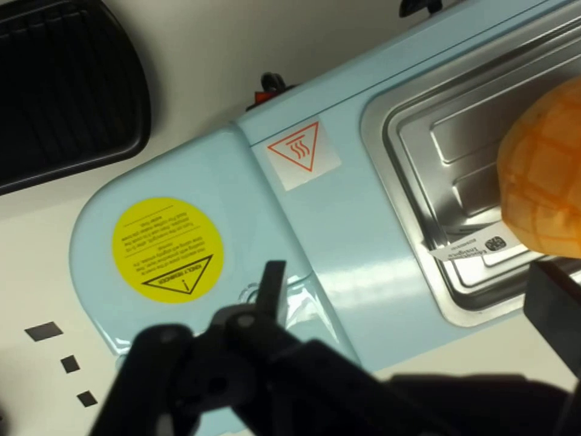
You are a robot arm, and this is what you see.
<question>How far is the surface at (170, 43) to the blue maker @ (359, 237) (cm)? Use a full sentence.</question>
<answer>The surface at (170, 43) and the blue maker @ (359, 237) sit about 28.7 cm from each other.</answer>
<question>What's the camera depth reading for the surface at (5, 25) (cm)? Use a full sentence.</question>
<answer>From the viewpoint of this photo, the surface at (5, 25) is 42.8 cm away.</answer>
<question>Work out how far the blue maker @ (359, 237) is from the camera's viewpoint. (Unit: cm) Use a full sentence.</question>
<answer>The distance between the camera and the blue maker @ (359, 237) comes out to 25.5 cm.</answer>
